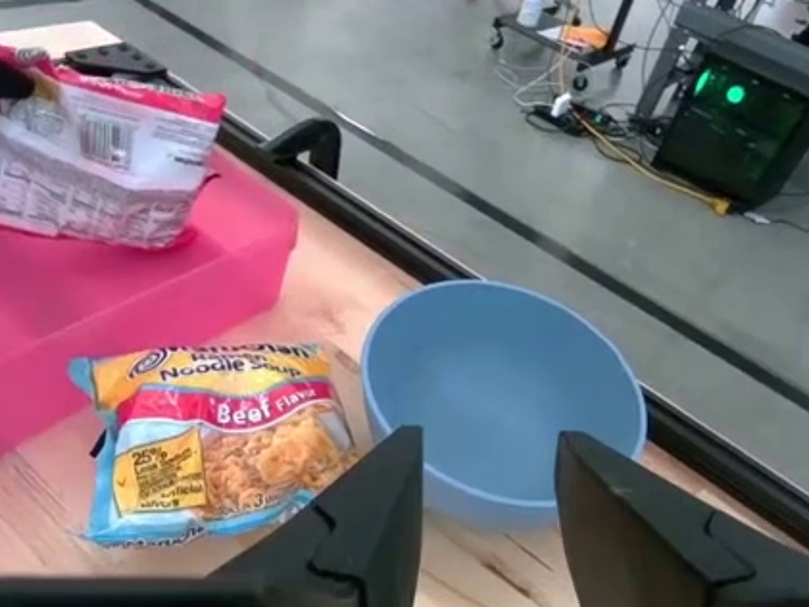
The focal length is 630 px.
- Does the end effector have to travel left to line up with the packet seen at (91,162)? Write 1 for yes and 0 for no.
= 1
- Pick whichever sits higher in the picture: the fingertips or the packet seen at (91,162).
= the packet seen at (91,162)
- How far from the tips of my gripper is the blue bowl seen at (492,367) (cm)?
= 28.2
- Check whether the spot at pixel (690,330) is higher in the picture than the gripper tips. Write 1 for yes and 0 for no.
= 1
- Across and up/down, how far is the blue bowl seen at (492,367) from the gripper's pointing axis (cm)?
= right: 2.4, then down: 9.3
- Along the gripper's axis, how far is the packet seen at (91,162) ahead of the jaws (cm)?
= 28.2
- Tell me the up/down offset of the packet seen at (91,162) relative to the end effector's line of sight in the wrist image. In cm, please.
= up: 3.0
